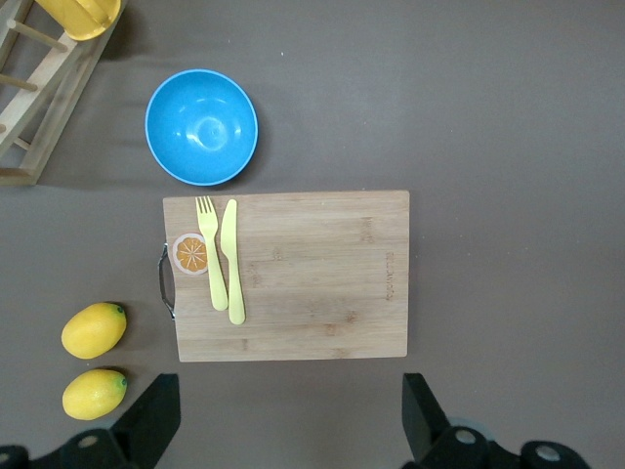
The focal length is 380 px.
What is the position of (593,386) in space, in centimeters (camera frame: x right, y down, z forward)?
(41.6, 22.1, 56.2)

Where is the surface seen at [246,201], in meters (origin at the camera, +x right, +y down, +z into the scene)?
(-0.092, -0.049, 0.504)

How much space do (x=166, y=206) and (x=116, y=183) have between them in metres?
0.079

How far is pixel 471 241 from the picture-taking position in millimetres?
526

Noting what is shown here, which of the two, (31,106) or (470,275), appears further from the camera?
(470,275)

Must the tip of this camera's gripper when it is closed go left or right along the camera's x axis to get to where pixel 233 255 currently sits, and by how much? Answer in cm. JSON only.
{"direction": "left", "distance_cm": 10.0}

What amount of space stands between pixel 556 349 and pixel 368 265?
0.311 m

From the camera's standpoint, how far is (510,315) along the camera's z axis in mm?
544

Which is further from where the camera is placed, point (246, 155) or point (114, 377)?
point (114, 377)

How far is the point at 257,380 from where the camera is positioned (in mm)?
563

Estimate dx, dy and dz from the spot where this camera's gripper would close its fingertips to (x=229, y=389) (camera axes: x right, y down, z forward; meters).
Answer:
(-0.118, 0.164, 0.401)

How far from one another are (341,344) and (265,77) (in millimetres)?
377

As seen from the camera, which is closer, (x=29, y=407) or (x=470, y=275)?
(x=470, y=275)

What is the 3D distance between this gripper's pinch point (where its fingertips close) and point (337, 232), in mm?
357

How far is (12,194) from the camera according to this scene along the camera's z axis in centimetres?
51.9

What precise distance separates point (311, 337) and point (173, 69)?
1.329 feet

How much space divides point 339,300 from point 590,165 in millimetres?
386

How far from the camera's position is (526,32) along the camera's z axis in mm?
479

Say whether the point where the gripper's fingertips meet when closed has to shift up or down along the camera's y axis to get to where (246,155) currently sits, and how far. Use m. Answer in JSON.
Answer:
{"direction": "up", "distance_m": 0.165}

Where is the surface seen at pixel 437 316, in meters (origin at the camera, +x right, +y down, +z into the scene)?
(0.176, 0.111, 0.544)

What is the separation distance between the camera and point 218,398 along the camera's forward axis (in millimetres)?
568

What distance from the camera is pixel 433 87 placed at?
0.492 meters

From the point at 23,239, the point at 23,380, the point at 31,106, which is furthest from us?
the point at 23,380

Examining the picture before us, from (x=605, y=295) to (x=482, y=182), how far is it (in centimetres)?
24.8

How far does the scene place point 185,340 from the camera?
0.541 m

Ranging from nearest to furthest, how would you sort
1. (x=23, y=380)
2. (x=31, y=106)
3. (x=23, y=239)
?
(x=31, y=106) → (x=23, y=239) → (x=23, y=380)

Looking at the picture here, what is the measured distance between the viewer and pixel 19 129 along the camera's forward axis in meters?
0.431
